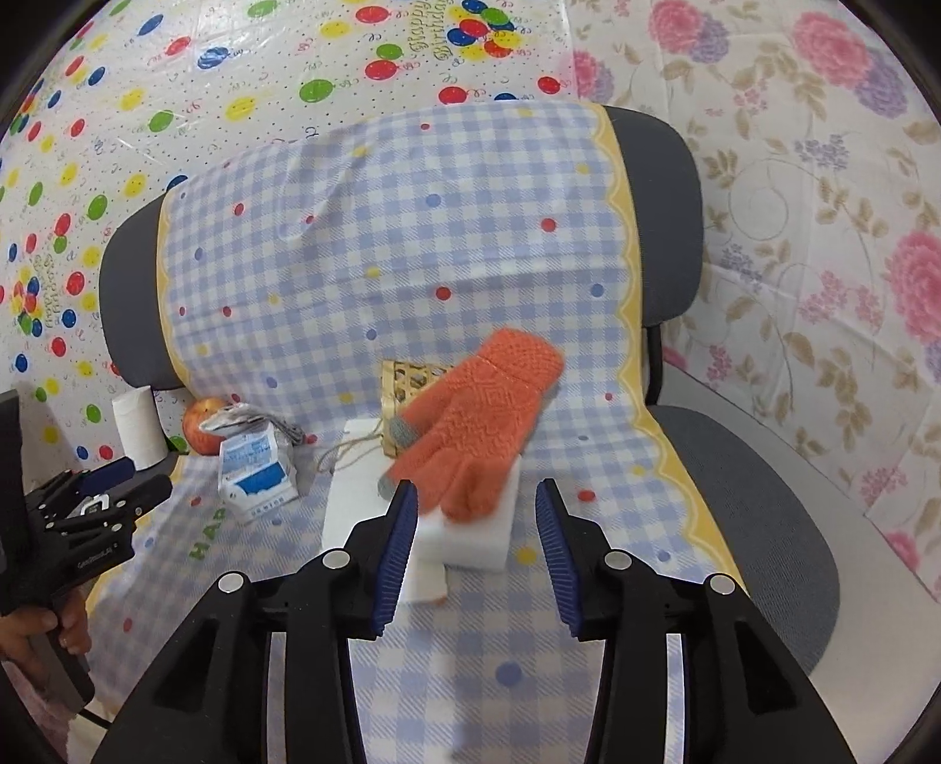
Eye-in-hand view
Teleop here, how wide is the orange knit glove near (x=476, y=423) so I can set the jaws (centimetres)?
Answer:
About 9.4 cm.
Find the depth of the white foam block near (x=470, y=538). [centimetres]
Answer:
About 22.1 cm.
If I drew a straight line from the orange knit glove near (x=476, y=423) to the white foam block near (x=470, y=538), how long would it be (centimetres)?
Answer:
About 9.1 cm.
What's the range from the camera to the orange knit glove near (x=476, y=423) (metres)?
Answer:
About 0.278 m.
